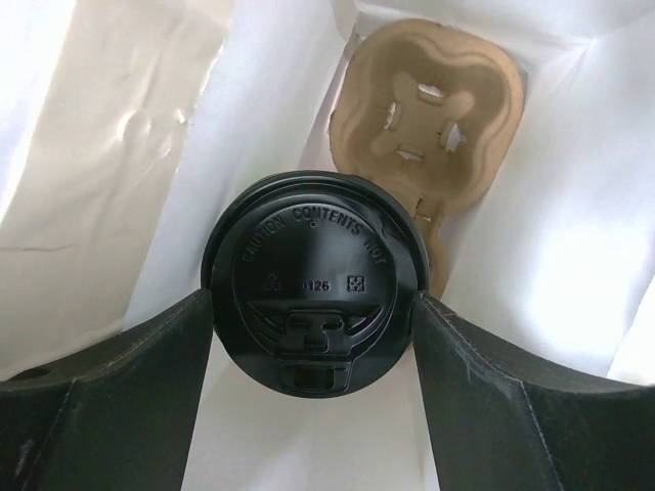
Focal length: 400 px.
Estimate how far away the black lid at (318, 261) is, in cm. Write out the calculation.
True size ≈ 7.9 cm
Edges: (274, 389), (348, 176)
Size in the image = √((348 - 274)² + (389 - 176)²) = 225 px
Depth = focal length · true size / size in the image = 400 · 7.9 / 225 = 14.0 cm
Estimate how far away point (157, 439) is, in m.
0.098
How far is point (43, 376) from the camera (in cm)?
7.4
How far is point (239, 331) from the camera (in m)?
0.143
